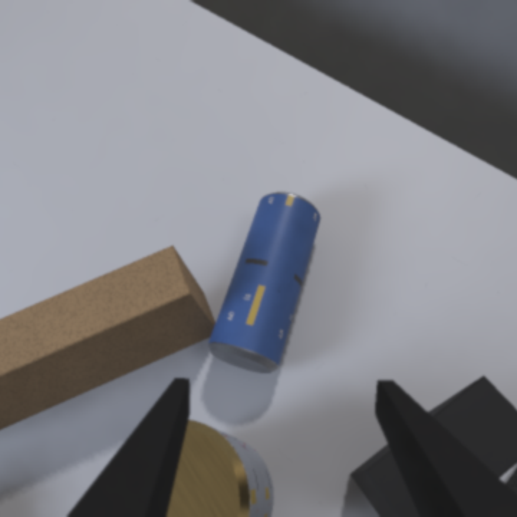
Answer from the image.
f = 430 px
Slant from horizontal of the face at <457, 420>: 0 deg
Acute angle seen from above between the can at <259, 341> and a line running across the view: 73 deg
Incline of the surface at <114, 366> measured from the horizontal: 90 deg
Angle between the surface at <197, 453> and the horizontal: 0 deg
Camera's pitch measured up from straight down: 28 deg
